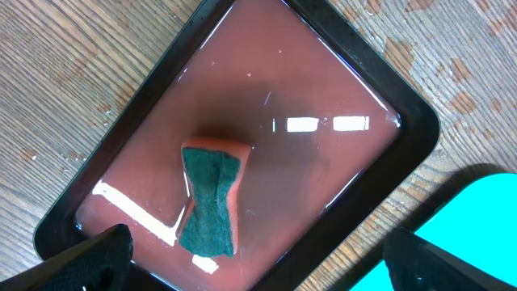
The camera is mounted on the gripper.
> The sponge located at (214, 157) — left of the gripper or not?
yes
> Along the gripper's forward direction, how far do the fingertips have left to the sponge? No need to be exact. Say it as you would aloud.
ten centimetres
